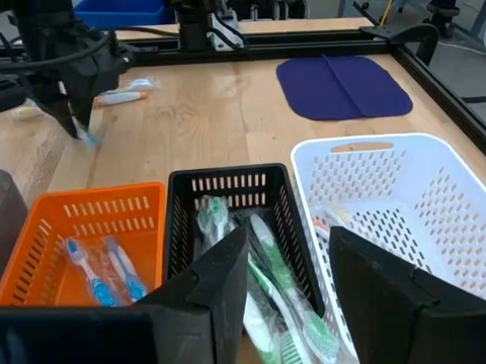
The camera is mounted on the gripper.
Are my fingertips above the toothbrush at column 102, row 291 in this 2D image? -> Yes.
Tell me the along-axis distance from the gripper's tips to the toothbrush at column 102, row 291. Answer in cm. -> Approx. 10.7 cm.
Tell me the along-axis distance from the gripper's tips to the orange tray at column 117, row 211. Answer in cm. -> Approx. 17.8 cm.
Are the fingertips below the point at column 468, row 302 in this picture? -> No.
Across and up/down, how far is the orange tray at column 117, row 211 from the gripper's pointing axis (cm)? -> Left 13.9 cm and down 7.6 cm.
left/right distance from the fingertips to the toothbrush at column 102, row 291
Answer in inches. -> Left 5.1 in.
